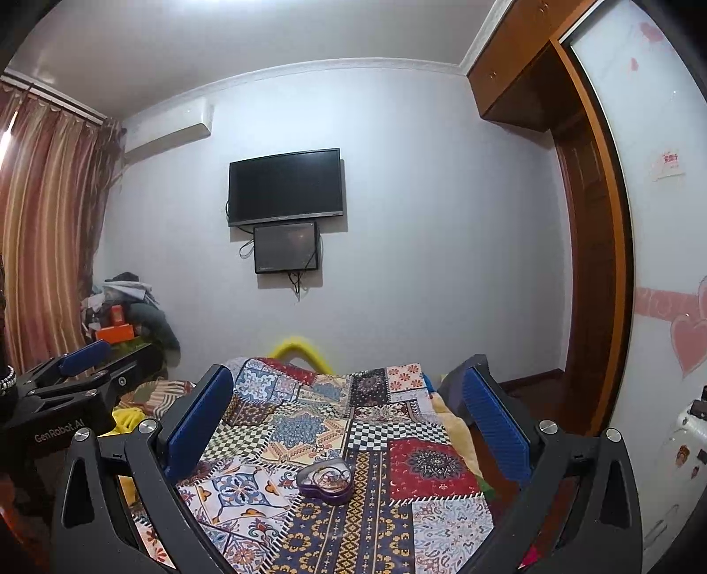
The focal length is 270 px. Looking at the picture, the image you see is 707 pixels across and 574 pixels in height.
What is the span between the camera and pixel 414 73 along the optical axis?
5.001 ft

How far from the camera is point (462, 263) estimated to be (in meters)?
1.636

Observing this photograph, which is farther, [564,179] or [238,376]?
[564,179]

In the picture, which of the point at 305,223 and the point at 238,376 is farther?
the point at 305,223

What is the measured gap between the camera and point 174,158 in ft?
5.324

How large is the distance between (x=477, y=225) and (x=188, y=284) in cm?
199.9

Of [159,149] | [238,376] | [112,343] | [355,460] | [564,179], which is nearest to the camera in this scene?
[355,460]

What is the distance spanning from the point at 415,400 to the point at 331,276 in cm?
99.7

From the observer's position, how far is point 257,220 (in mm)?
1573

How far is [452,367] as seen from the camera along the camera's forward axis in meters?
1.696

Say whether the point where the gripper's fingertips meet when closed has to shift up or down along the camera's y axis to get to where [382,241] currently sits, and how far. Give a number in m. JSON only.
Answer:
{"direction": "up", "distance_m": 0.348}

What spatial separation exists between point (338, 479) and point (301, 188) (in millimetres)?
1522

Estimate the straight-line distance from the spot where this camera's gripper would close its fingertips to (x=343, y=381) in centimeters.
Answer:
96.1

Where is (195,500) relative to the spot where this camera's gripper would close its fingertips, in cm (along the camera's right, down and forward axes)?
(-23.8, 29.6, 16.2)

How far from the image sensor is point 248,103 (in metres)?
1.575

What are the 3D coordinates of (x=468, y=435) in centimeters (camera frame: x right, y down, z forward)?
(33.9, 39.0, 61.6)

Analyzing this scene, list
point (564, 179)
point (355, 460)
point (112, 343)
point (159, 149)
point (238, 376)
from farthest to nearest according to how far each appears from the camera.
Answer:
point (159, 149)
point (564, 179)
point (112, 343)
point (238, 376)
point (355, 460)

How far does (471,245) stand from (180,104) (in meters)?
2.540

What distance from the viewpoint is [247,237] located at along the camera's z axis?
1.658m

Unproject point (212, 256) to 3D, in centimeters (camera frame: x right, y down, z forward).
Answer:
(-88.1, -24.1, 167.1)

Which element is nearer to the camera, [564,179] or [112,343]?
[112,343]

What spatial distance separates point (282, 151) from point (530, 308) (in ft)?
6.741

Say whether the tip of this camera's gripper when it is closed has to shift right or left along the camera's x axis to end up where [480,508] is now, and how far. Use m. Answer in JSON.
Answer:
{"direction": "right", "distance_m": 0.209}

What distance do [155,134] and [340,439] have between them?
2314 mm

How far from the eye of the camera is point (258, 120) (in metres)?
1.587

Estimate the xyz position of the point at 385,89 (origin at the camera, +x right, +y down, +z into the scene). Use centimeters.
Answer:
(29.2, -145.0, 154.7)

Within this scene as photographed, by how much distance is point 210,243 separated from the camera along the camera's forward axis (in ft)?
5.463
